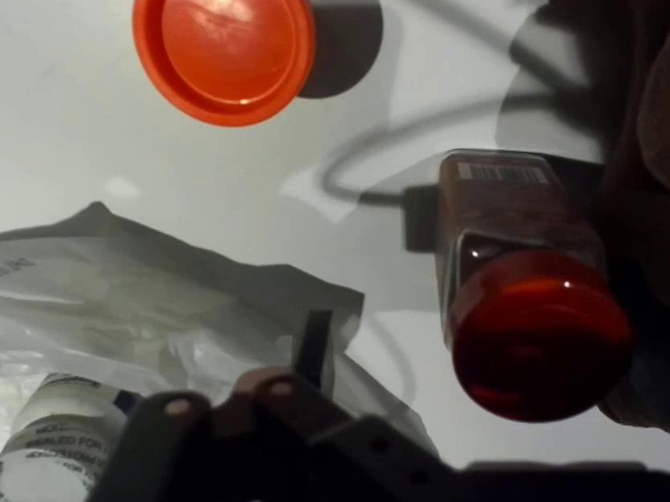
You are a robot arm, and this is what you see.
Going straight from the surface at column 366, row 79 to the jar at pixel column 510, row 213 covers 3 inches.
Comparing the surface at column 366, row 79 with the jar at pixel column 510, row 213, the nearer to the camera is the jar at pixel column 510, row 213.
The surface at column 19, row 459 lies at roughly 8 inches from the camera.
